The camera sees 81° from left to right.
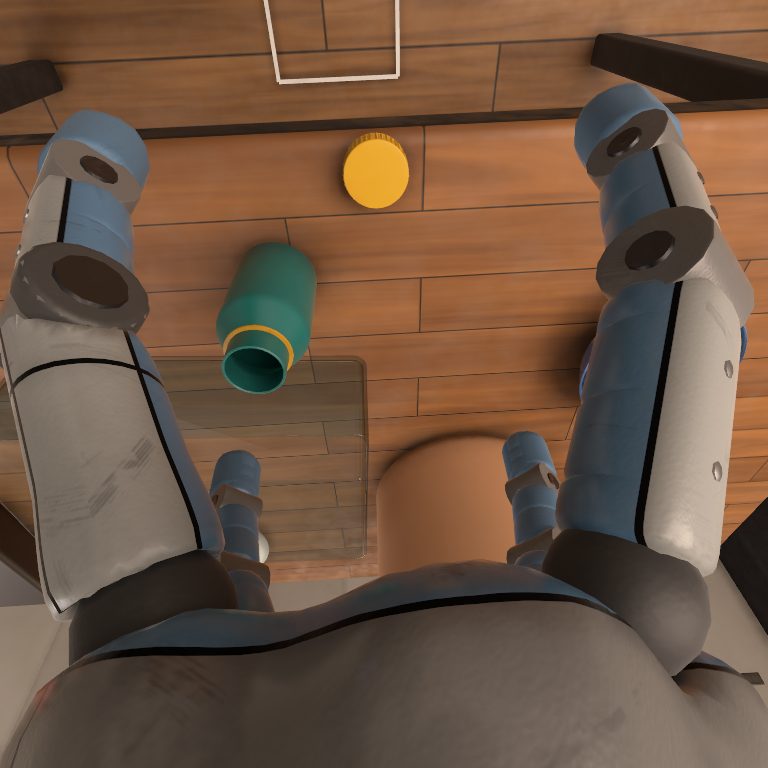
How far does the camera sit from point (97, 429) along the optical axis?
48 mm

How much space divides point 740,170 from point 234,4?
98.4 centimetres

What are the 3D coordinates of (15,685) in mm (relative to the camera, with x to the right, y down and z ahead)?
(-1430, 1170, 1726)

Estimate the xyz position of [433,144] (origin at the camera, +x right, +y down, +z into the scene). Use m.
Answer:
(0.036, -0.176, 0.326)

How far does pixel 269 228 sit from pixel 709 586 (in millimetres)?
2363

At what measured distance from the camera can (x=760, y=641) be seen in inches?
68.71

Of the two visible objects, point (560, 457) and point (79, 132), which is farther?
point (560, 457)

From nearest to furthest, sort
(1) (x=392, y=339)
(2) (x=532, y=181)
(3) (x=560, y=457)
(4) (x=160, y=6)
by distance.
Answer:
(2) (x=532, y=181) → (1) (x=392, y=339) → (3) (x=560, y=457) → (4) (x=160, y=6)

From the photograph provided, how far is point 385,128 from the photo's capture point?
1.064 feet

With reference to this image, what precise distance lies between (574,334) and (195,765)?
0.475 m

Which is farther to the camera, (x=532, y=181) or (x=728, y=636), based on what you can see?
(x=728, y=636)

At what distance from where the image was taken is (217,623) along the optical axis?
0.039 metres

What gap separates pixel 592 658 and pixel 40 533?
0.167 feet

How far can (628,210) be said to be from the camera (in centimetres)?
6.5

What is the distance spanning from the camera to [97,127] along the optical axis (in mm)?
80

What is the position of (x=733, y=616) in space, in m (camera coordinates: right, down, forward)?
(1.426, 0.949, 1.815)

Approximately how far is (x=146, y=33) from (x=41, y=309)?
119.7 cm

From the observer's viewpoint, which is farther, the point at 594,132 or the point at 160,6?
the point at 160,6

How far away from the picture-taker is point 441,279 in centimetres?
40.1

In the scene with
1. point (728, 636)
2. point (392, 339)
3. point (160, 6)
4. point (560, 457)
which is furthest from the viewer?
point (728, 636)

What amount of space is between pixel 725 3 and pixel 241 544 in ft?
4.517

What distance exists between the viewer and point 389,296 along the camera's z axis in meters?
0.411

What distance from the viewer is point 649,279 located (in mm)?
57
